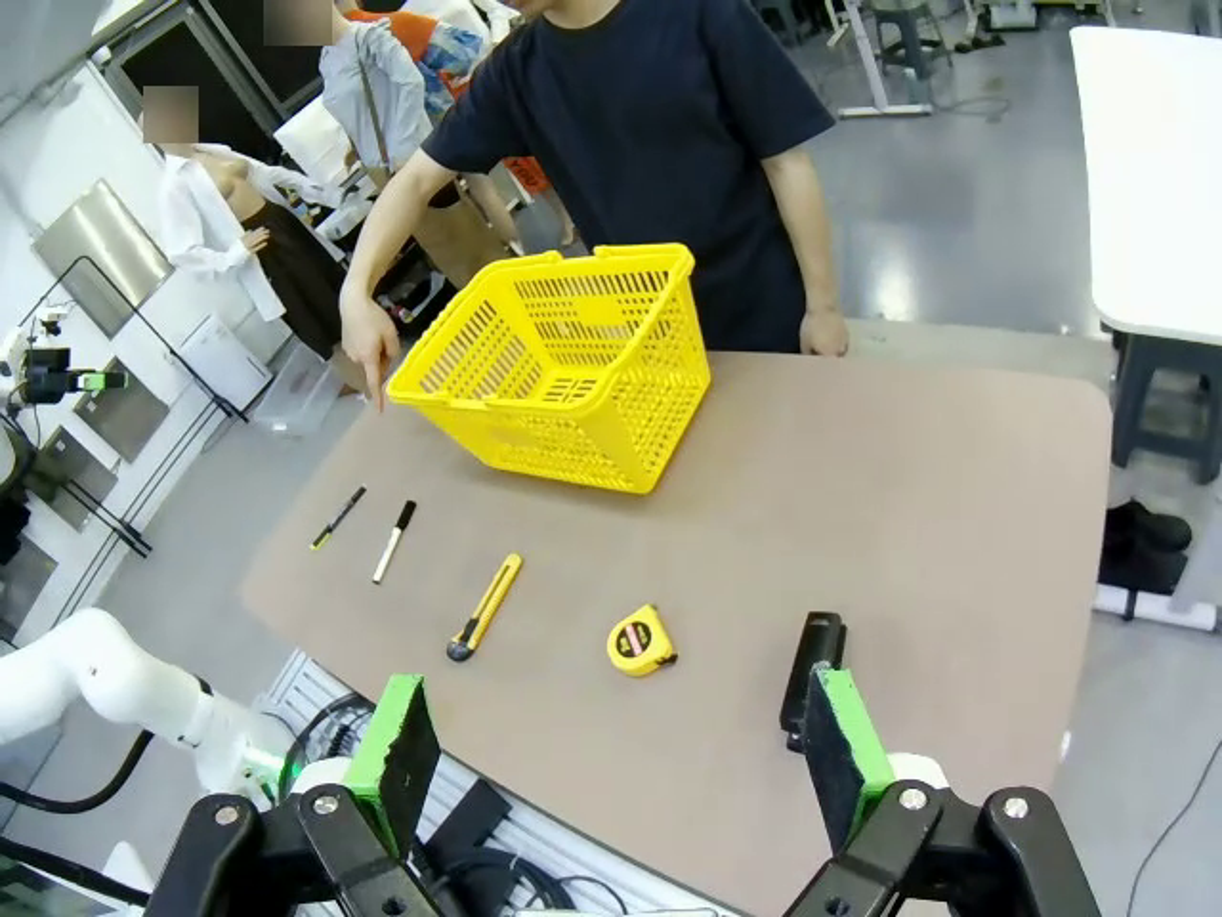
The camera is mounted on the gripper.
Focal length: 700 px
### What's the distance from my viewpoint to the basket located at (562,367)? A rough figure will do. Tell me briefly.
Depth: 1004 mm.

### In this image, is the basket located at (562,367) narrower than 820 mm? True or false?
true

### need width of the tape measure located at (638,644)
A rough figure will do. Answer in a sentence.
I'd put it at 60 mm.

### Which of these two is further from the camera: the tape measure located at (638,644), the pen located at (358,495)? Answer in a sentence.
The pen lies farther out.

